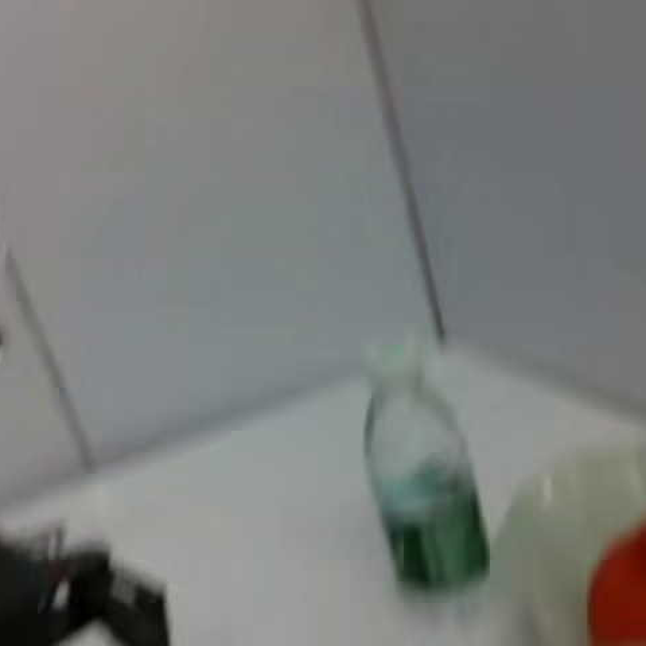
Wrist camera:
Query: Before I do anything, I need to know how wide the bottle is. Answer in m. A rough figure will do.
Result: 0.06 m
